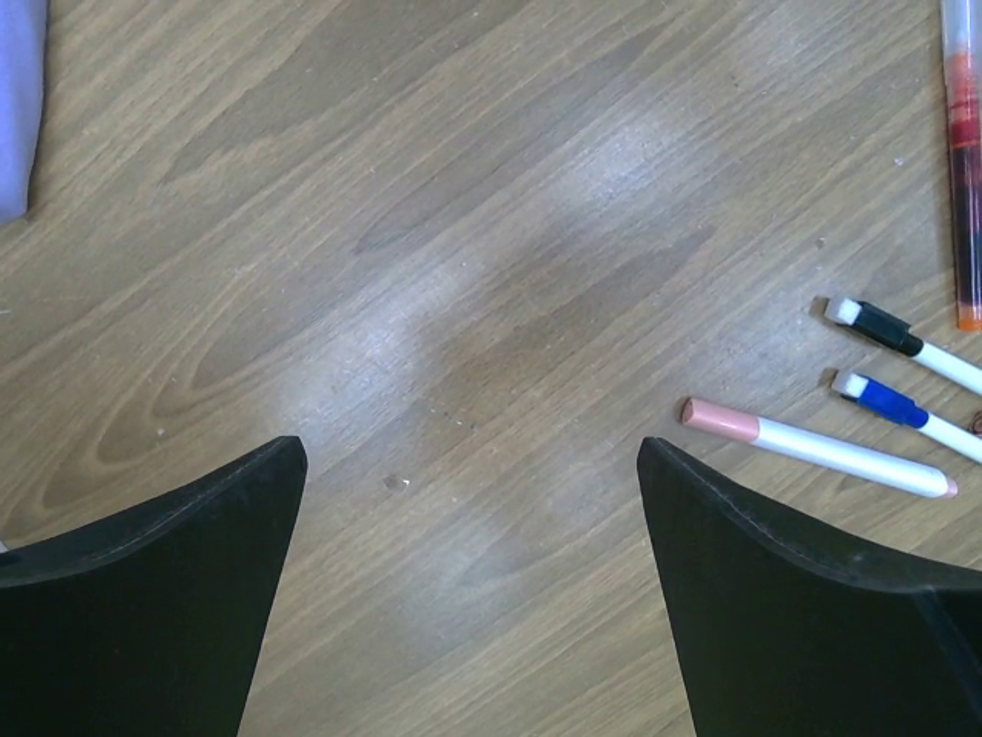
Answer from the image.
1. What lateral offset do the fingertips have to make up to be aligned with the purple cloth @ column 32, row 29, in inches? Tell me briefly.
7.0 inches left or so.
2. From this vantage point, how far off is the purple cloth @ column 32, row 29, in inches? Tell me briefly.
The camera is 9.4 inches from the purple cloth @ column 32, row 29.
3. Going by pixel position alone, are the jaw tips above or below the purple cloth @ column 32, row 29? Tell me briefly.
The jaw tips appear below the purple cloth @ column 32, row 29 in the picture.
